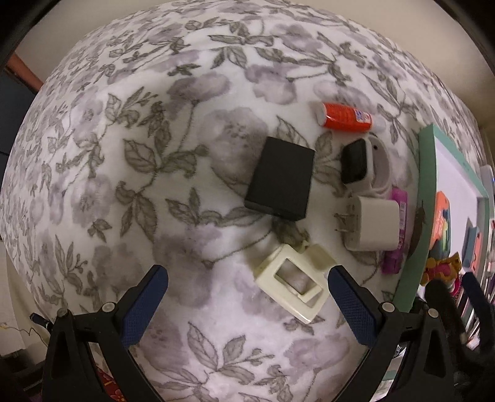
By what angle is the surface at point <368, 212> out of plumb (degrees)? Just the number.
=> 89
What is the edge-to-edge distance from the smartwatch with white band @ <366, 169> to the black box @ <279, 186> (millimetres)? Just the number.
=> 33
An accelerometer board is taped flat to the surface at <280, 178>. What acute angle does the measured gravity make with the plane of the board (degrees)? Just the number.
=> 86
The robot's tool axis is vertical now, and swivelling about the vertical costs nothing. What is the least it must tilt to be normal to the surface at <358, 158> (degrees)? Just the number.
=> 74
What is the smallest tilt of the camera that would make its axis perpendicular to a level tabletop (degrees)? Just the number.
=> 9
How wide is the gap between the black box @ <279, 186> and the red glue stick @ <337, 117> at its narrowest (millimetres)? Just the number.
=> 38
